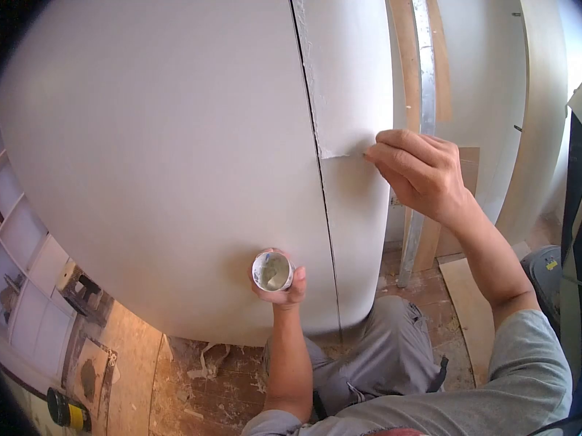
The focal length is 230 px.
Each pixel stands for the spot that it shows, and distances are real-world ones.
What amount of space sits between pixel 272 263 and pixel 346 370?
421mm

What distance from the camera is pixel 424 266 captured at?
3.357 feet

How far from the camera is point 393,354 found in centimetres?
48.3

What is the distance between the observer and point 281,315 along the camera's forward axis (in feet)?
1.37

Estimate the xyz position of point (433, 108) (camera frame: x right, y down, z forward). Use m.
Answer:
(0.454, -0.367, 0.557)

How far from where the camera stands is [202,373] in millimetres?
875

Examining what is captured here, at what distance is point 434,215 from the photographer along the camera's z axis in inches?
8.84

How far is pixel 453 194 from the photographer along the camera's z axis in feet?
0.64

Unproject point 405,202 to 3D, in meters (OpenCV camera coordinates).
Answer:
(0.136, -0.020, 0.244)

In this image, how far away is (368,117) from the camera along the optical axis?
24.7cm

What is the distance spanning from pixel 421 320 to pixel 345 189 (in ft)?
1.78

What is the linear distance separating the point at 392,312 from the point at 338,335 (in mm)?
225

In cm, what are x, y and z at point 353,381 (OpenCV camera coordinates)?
(16.8, 46.5, 49.4)

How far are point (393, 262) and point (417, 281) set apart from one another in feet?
0.64

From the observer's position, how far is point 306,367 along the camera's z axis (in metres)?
0.40

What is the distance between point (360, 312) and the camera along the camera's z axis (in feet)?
2.05
